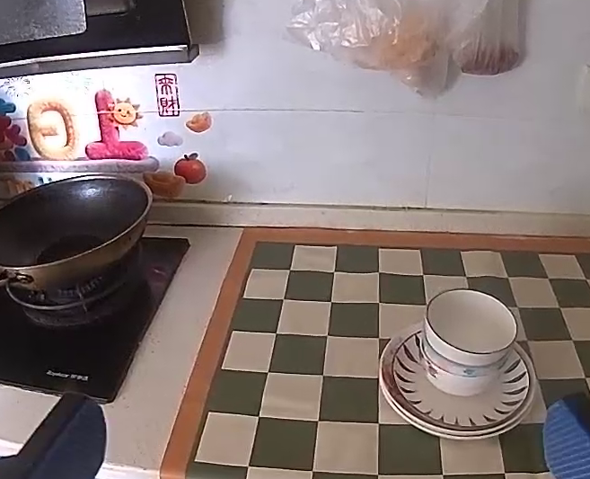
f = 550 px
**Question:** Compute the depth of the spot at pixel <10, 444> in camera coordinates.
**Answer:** approximately 59.9 centimeters

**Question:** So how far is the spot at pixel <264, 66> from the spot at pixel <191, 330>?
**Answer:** approximately 43.5 centimeters

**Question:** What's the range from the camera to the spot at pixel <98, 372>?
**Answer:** approximately 70.4 centimeters

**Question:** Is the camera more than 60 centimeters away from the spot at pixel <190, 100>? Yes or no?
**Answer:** yes

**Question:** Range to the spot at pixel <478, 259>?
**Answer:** approximately 90.6 centimeters

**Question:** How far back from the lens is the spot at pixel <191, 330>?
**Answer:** approximately 78.2 centimeters

